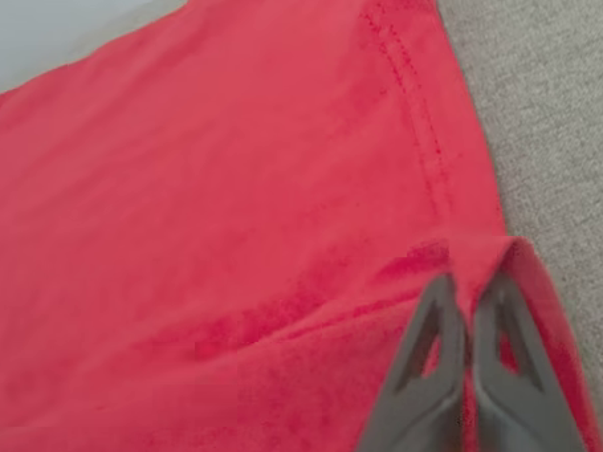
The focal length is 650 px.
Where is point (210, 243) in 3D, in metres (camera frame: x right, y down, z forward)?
(-0.023, 0.005, 0.184)

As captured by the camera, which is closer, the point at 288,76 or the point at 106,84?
the point at 288,76

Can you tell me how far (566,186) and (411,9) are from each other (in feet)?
0.265

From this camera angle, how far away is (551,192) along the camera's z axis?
0.137 m

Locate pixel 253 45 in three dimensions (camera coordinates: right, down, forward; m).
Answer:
(-0.014, -0.060, 0.236)

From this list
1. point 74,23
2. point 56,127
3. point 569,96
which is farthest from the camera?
point 74,23

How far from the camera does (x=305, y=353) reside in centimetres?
13.7

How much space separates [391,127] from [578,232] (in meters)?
0.063

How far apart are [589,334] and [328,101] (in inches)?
4.28

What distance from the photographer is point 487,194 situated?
142 mm

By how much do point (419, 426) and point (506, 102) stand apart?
0.108 meters

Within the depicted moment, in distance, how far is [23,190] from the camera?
0.816 feet

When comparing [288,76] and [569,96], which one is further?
[288,76]

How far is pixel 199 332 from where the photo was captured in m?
0.165

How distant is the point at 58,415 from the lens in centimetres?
16.9

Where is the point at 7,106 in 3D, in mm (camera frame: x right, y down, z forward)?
(-110, -45, 294)

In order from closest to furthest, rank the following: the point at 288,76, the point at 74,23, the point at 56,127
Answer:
the point at 288,76, the point at 56,127, the point at 74,23

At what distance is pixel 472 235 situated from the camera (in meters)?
0.130

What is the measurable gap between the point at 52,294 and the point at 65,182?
0.159 feet

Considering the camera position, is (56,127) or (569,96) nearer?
(569,96)

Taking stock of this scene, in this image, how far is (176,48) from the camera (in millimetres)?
258

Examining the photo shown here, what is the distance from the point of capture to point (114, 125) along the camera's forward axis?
248 mm

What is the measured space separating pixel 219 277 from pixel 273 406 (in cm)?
4.7
